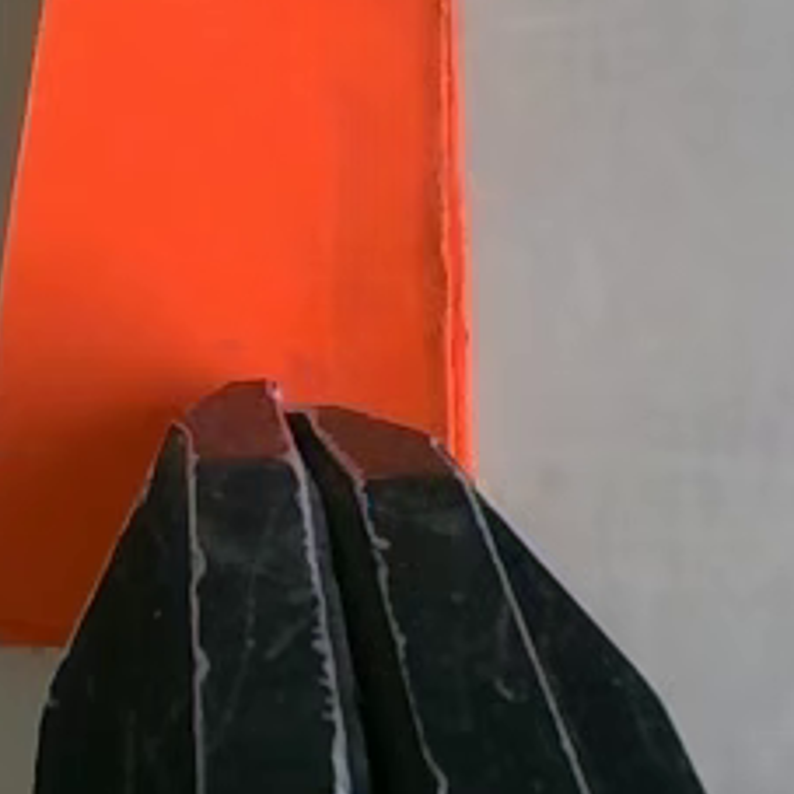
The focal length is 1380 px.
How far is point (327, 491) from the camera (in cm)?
8.3
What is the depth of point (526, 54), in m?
0.121
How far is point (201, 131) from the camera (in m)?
0.112
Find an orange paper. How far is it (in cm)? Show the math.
Pixel: (243, 176)
Opposite edges: (41, 34), (457, 90)
Size in the image = sqrt((457 - 41)^2 + (90 - 34)^2) = 420 px
Real size ≈ 3.6 cm
Distance = focal length * real size / size in the image = 1380 * 3.6 / 420 = 11.8 cm
